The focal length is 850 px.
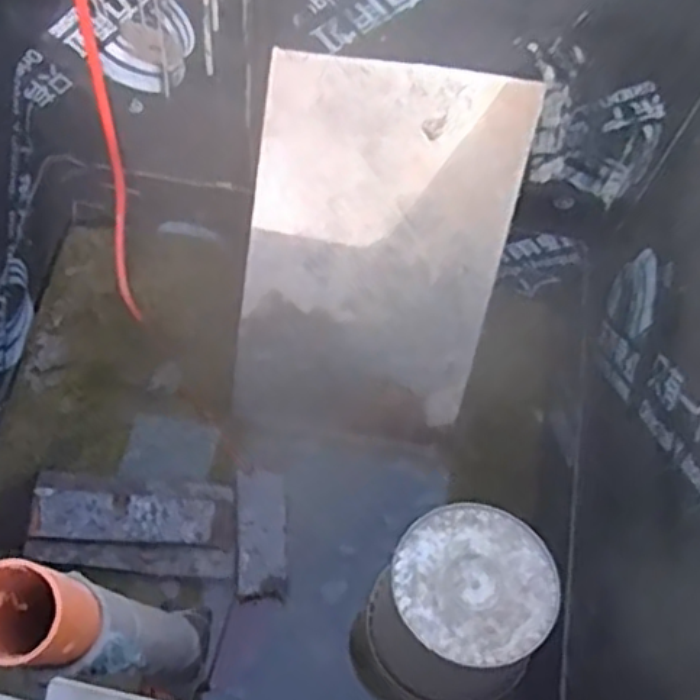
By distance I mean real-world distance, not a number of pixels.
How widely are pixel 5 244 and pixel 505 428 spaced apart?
1.08m

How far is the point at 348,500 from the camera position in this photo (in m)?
1.70

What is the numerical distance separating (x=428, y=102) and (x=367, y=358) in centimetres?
48.5

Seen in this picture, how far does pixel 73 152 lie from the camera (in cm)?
176.2

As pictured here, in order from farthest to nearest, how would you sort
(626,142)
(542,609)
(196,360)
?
1. (196,360)
2. (626,142)
3. (542,609)

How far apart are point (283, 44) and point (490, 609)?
0.99 meters

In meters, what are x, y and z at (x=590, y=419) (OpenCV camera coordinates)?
(0.419, 0.126, 1.576)

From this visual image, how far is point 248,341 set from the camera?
1700 mm

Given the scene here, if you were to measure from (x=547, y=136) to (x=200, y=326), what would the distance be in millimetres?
792

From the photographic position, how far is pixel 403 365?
1689mm

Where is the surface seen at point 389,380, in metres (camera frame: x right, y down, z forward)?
(0.072, 0.061, 1.693)

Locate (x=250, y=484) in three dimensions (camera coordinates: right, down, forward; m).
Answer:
(-0.202, 0.270, 1.680)

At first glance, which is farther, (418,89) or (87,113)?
(87,113)

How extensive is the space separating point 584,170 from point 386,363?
50.6 cm

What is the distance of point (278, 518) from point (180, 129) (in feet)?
2.61

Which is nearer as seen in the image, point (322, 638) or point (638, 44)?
point (638, 44)

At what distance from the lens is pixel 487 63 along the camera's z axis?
1459 mm

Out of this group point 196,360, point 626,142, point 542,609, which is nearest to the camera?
point 542,609

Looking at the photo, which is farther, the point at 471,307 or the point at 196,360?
the point at 196,360

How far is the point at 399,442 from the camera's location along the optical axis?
1708 millimetres

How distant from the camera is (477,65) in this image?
1472 mm

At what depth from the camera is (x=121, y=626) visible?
825 mm

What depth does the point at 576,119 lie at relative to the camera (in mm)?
1556
